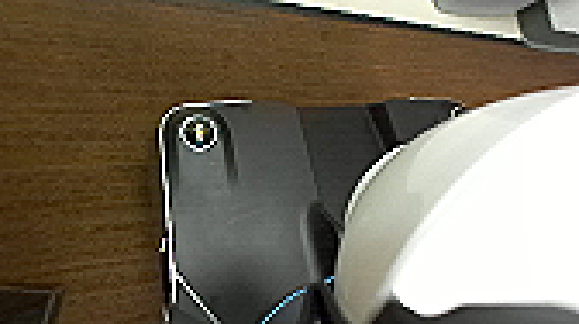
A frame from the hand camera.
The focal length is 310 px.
- depth to pixel (508, 170) (mm): 115
- pixel (187, 77) depth value (mm): 624
- pixel (256, 267) distance from viewpoint (mm): 430
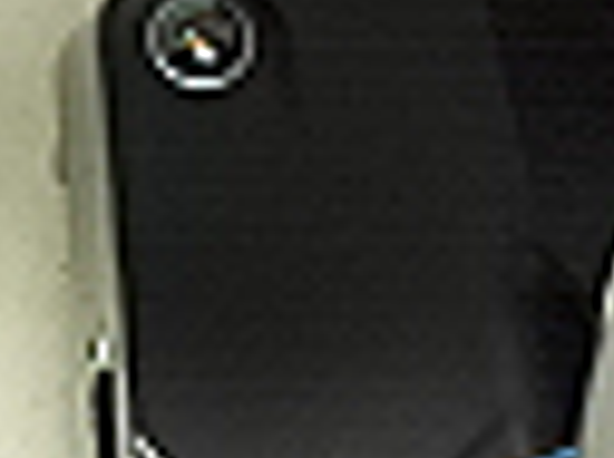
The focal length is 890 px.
- depth to pixel (229, 248) (mm): 460
- pixel (297, 267) depth value (mm): 462
- pixel (14, 73) distance from viewpoint (mm): 755
